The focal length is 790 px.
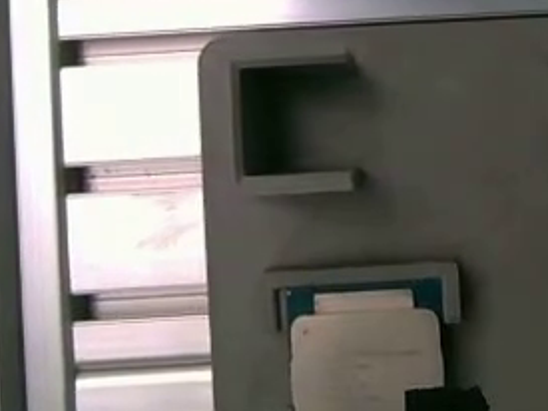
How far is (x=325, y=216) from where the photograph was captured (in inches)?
9.61

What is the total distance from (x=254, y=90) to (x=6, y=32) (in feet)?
0.29

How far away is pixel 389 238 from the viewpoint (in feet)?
0.79

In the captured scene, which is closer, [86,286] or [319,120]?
[319,120]

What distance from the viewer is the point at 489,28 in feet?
0.76

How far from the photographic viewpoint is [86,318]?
26.7 centimetres

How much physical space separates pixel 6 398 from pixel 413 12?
0.17 meters

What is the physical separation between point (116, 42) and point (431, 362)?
0.453 feet

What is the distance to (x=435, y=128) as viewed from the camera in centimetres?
23.7

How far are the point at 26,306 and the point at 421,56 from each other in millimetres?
145

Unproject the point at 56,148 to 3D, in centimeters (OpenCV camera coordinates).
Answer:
(-6.7, -1.8, 26.1)

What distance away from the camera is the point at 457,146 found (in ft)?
0.78

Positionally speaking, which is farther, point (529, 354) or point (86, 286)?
point (86, 286)

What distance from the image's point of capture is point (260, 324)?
0.815ft

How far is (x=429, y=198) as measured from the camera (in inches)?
9.42

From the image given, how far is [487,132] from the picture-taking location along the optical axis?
23.5 centimetres

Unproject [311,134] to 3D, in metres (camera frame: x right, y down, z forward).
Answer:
(0.012, -0.022, 0.243)

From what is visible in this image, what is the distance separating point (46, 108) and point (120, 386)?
90 millimetres

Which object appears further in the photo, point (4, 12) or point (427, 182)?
point (4, 12)

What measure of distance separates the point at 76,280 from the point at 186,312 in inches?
1.40

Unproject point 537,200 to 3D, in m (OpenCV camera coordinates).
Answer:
(0.080, -0.001, 0.235)
